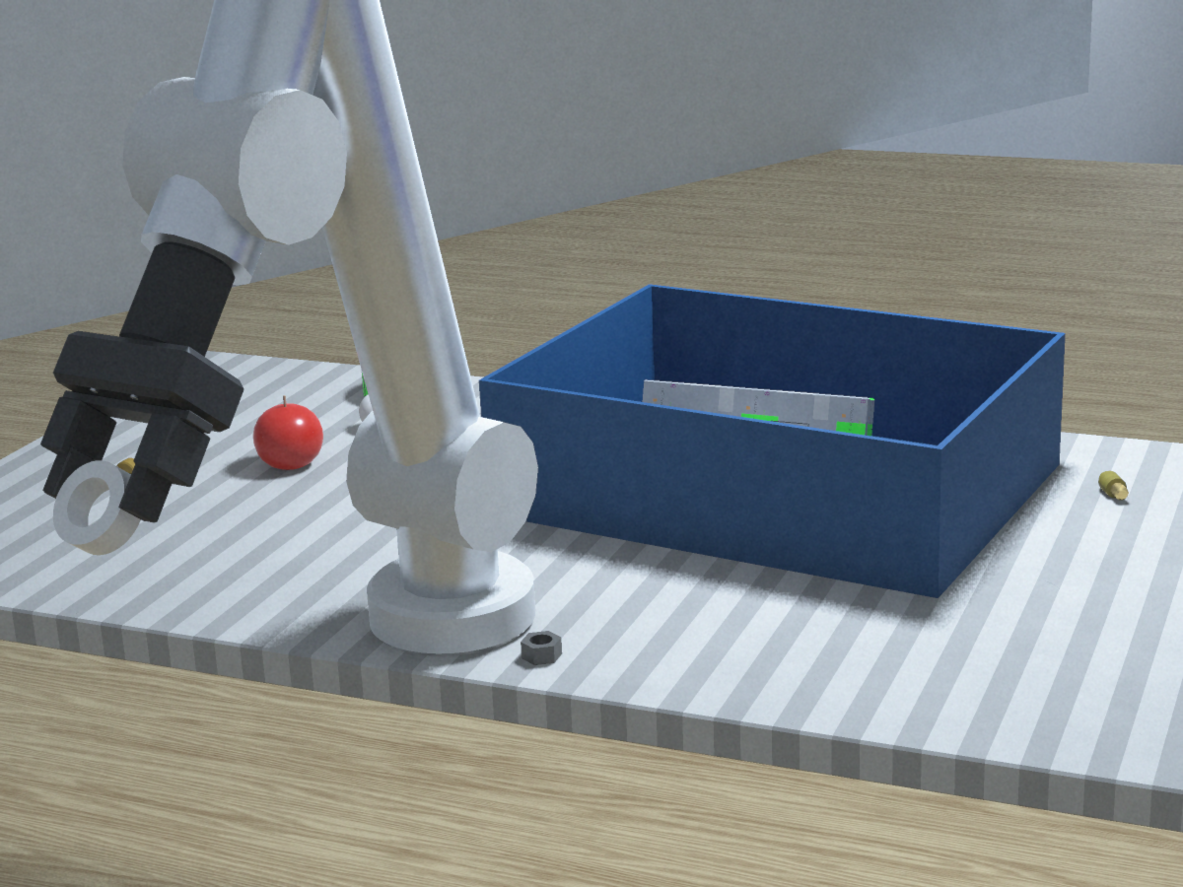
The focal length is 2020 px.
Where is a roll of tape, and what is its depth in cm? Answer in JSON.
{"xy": [80, 503], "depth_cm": 122.3}
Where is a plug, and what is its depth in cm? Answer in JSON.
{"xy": [1113, 485], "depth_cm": 167.9}
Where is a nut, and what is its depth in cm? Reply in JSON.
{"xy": [541, 648], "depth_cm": 144.0}
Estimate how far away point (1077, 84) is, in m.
6.888
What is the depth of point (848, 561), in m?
1.548
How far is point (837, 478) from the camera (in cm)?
152.9
